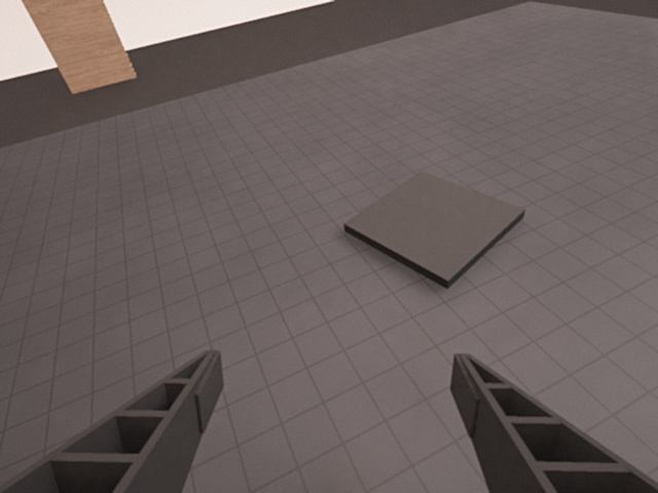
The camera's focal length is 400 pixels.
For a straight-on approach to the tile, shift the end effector 6.0 cm to the right and 1.7 cm up.
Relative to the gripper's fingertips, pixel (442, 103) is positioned 10.4 cm to the right, 9.2 cm up and 30.8 cm forward.
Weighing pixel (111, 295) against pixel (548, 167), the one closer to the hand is pixel (111, 295).
